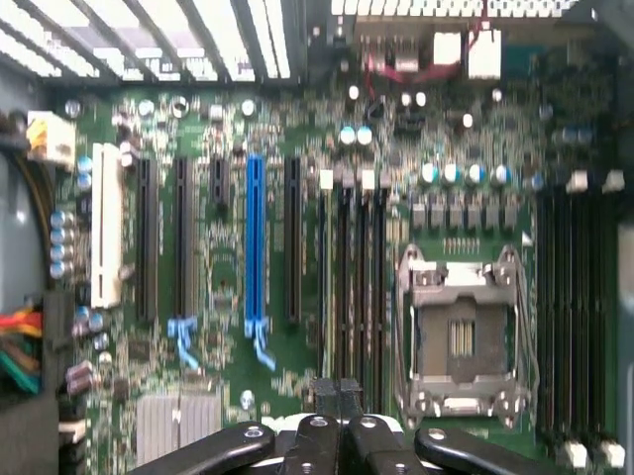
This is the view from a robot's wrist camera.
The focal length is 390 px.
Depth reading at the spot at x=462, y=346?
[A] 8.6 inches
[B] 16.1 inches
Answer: [A] 8.6 inches
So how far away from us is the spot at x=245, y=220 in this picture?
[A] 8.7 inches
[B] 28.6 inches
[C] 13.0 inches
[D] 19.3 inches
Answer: [A] 8.7 inches
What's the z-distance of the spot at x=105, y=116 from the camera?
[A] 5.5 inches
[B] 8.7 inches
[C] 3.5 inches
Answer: [B] 8.7 inches
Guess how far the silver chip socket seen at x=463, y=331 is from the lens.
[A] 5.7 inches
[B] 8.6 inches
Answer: [B] 8.6 inches
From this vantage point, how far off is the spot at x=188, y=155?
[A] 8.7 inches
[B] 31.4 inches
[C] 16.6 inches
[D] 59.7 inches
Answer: [A] 8.7 inches
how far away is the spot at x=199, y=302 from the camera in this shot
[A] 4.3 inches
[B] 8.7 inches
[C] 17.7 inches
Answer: [B] 8.7 inches
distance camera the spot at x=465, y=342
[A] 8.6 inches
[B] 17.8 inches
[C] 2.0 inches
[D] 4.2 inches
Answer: [A] 8.6 inches
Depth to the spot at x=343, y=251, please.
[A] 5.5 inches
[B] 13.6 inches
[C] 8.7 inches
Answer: [C] 8.7 inches
